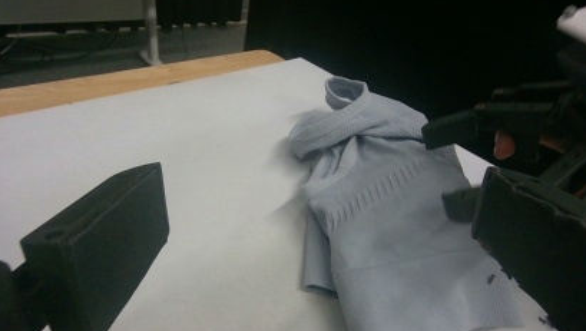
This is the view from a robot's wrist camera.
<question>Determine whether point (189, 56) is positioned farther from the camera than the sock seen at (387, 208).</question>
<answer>yes</answer>
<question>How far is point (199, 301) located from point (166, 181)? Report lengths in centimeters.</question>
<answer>12.5 centimeters</answer>
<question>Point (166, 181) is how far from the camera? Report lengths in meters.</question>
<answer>0.296 meters</answer>
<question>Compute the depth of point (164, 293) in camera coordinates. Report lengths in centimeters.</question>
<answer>21.6 centimeters</answer>
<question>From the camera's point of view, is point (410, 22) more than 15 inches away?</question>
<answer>yes</answer>
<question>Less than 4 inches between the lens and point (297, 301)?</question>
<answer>no</answer>
